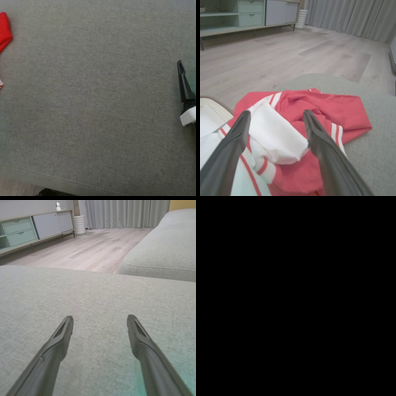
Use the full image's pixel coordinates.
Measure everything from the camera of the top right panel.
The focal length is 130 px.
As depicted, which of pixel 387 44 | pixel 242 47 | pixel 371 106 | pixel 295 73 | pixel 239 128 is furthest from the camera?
pixel 387 44

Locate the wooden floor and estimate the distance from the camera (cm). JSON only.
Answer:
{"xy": [210, 70], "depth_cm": 99.6}

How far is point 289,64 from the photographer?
1.322m

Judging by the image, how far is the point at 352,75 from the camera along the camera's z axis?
1340mm

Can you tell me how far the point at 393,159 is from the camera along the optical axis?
0.184m

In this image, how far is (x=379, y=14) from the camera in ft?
9.334

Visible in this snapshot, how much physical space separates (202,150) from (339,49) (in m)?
2.119

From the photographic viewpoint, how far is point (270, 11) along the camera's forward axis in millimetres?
1886

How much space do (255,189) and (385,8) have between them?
11.778ft

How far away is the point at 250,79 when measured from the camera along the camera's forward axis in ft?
3.225

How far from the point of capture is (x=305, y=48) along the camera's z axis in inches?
71.94

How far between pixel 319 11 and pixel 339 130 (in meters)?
3.741

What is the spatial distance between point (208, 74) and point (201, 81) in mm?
105

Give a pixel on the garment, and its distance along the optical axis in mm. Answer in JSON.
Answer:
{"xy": [319, 109], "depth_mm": 228}

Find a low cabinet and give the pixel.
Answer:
[224, 16]

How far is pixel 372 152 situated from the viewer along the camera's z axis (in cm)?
18.8

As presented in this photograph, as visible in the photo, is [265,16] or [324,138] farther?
[265,16]

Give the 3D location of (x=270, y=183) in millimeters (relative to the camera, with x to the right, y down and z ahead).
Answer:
(-28, 90, 132)

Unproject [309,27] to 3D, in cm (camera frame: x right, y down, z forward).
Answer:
(25.5, -165.8, 326.3)

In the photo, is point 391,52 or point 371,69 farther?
point 391,52
